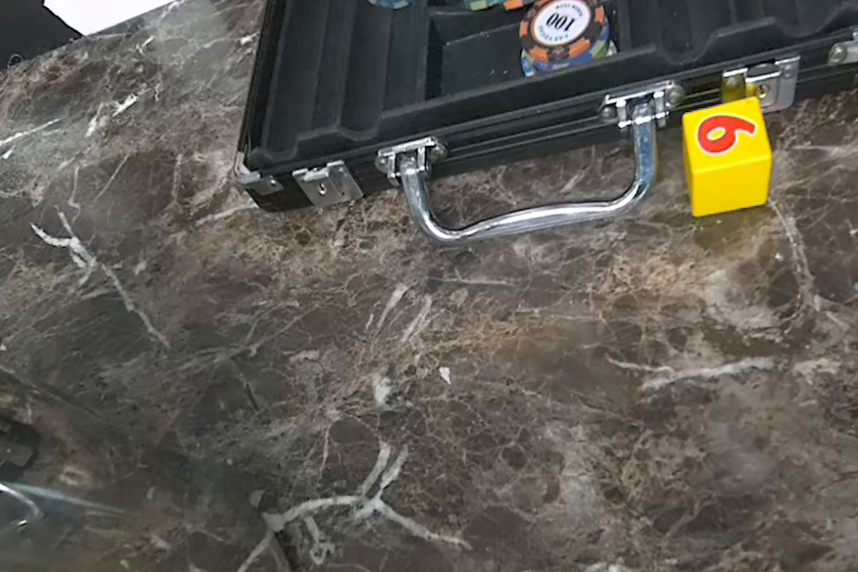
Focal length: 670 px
[INFO] true width of the yellow cube at (724, 132) (cm): 3
[INFO] range to the yellow cube at (724, 132) (cm): 24
